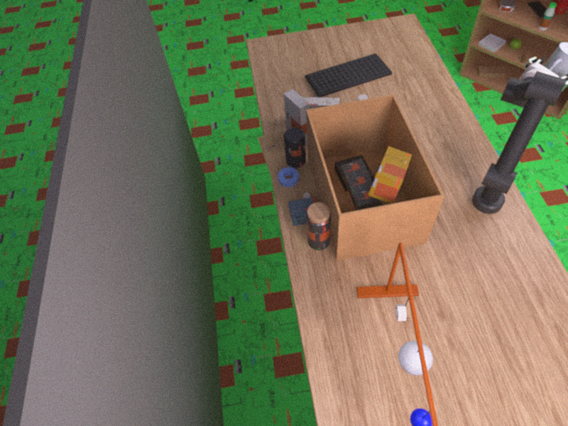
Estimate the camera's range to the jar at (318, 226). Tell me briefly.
Looks like 116 cm.

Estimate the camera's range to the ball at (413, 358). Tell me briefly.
Looks like 88 cm.

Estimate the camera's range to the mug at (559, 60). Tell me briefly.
Looks like 132 cm.

